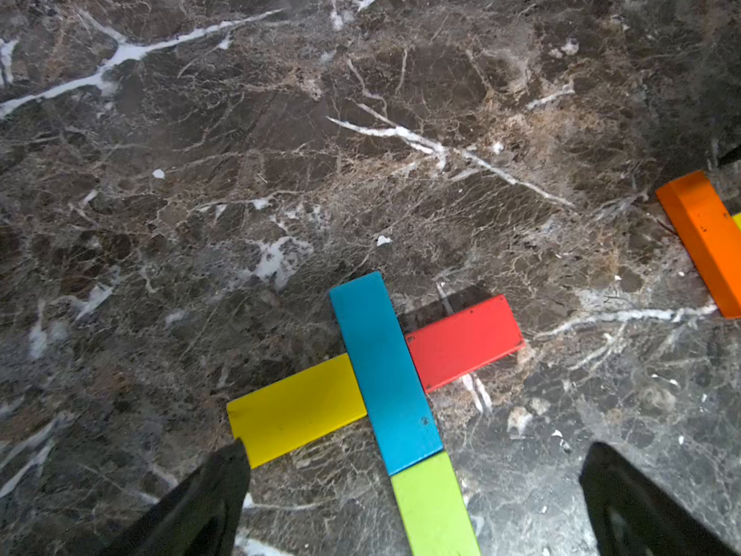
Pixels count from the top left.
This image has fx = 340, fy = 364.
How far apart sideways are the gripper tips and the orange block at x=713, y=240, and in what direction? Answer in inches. Close to 7.6 inches right.
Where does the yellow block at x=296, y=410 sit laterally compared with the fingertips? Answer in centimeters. Estimate: 5.3 centimeters left.
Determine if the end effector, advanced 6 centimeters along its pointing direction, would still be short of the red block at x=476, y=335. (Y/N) Y
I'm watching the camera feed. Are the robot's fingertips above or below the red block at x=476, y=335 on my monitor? The robot's fingertips appear below the red block at x=476, y=335 in the picture.
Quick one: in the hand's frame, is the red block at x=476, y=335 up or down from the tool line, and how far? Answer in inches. Go 1.0 inches down.
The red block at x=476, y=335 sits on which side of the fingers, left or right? That's right.
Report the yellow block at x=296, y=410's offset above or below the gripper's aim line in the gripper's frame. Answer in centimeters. Move the gripper 4.4 centimeters down.
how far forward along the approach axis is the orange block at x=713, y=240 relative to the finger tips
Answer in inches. I'd say 5.4 inches.
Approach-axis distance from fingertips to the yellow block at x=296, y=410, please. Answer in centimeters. About 5.4 centimeters along the axis.
